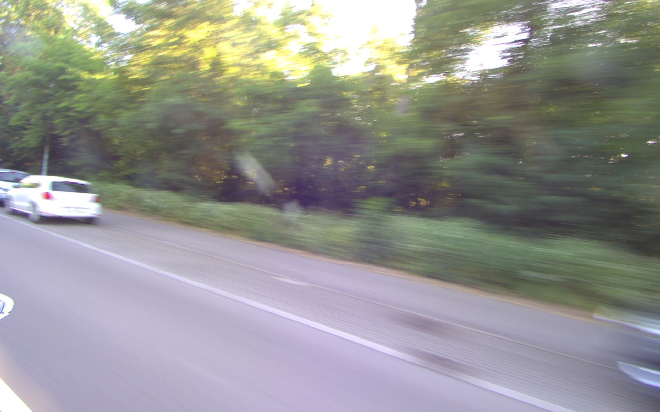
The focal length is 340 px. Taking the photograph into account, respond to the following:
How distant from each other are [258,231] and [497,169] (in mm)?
7727

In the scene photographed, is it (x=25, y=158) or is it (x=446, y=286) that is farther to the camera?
(x=25, y=158)

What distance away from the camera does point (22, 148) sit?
23422 mm

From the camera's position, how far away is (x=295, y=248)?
11.0 meters

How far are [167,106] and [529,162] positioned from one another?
11936 millimetres

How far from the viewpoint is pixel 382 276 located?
853cm

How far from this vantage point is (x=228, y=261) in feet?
27.8

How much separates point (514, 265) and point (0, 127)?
31.5 meters

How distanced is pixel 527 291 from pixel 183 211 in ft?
40.7

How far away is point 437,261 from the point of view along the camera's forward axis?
8491 millimetres

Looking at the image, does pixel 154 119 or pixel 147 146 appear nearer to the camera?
pixel 154 119

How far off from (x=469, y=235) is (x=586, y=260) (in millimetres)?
2380

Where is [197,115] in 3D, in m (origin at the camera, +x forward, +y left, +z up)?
(13.29, 5.26, 3.78)

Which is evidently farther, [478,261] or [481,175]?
[481,175]

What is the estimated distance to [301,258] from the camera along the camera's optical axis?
9797mm

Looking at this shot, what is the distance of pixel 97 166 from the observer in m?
21.7

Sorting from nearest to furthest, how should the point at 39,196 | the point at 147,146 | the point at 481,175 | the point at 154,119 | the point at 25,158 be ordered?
the point at 481,175 → the point at 39,196 → the point at 154,119 → the point at 147,146 → the point at 25,158

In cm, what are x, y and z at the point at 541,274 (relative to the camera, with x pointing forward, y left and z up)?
(770, -476, -130)

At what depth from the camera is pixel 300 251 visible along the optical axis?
35.2ft

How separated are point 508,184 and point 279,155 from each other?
6692 mm

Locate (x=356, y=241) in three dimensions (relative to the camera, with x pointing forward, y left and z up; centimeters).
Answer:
(995, -73, -74)

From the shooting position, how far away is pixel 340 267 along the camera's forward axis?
9.07 m

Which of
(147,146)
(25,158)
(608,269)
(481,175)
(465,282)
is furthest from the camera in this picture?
(25,158)
